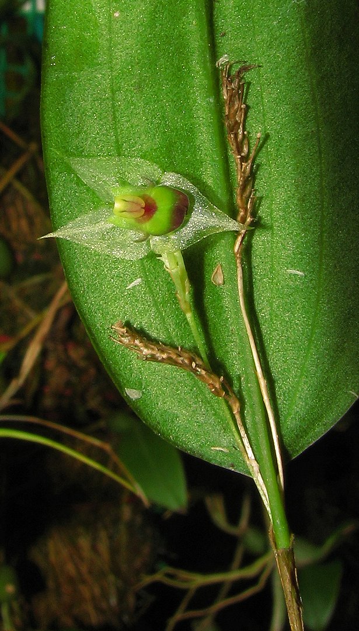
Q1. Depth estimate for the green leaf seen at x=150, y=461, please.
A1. approximately 9.0 centimeters

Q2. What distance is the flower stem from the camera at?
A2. approximately 5.9 centimeters

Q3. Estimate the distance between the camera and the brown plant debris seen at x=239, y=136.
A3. approximately 5.9 centimeters

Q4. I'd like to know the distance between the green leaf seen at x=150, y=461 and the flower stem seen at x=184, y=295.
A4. approximately 3.6 centimeters

